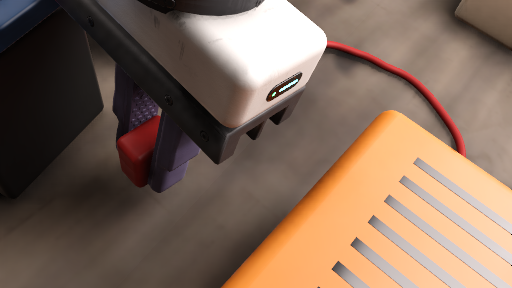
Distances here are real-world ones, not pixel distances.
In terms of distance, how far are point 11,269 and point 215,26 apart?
19.0 centimetres

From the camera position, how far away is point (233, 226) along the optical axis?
274 millimetres

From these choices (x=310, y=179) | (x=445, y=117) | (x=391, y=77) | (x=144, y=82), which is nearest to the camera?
(x=144, y=82)

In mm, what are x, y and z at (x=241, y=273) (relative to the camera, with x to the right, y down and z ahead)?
(-5, 44, 151)

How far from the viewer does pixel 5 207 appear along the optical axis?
26.1 centimetres

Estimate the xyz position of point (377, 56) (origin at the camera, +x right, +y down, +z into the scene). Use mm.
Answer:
(103, -74, 374)

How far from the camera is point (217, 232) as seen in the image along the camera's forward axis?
271 millimetres

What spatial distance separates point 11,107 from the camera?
0.221m

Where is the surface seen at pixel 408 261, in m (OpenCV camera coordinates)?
(0.055, 0.042, 0.159)

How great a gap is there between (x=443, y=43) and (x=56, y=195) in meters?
0.337

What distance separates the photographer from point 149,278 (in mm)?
251

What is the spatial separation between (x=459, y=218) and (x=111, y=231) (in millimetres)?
189

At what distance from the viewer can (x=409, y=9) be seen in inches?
16.30

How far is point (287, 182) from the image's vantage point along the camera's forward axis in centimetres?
29.6

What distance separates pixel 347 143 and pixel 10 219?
0.223m

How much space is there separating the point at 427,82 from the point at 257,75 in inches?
10.58

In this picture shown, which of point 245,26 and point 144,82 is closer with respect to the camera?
point 245,26

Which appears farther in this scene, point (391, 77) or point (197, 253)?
point (391, 77)

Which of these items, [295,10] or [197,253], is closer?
[295,10]

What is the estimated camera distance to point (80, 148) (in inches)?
11.39

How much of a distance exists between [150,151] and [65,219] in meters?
0.077

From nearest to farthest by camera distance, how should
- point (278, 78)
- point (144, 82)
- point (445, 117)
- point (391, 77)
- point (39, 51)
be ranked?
point (278, 78)
point (144, 82)
point (39, 51)
point (445, 117)
point (391, 77)

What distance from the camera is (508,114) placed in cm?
35.8
